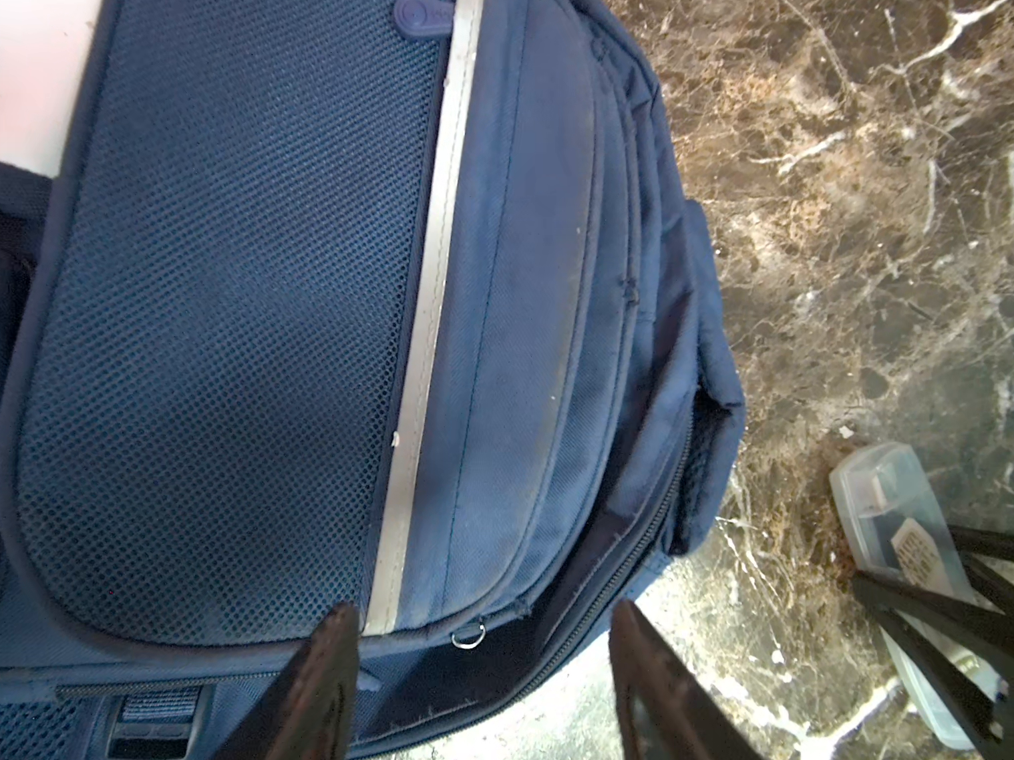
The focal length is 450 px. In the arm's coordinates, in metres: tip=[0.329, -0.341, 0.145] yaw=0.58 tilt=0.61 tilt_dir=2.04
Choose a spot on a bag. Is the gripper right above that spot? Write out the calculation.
Bag: pixel (365, 375)
Spot straight below the gripper: (465, 557)
Offset right in the picture ≈ -0.033 m
Offset up in the picture ≈ 0.057 m
Picture right, in the arm's axes = (cos(yaw), sin(yaw)) = (cos(0.58), sin(0.58)) = (0.836, 0.548)
Picture up, in the arm's axes = (-sin(yaw), cos(yaw)) = (-0.548, 0.836)
Move = offset right · picture right + offset up · picture up = -0.033 · (0.836, 0.548) + 0.057 · (-0.548, 0.836) = (-0.059, 0.030) m
Goal = tip + move = (0.329, -0.341) + (-0.059, 0.030) = (0.270, -0.311) m
Length of the move = √((-0.059)² + 0.030²) = 0.066 m
Lined up (within 0.02 m)? 0.066 ≥ 0.02, so no
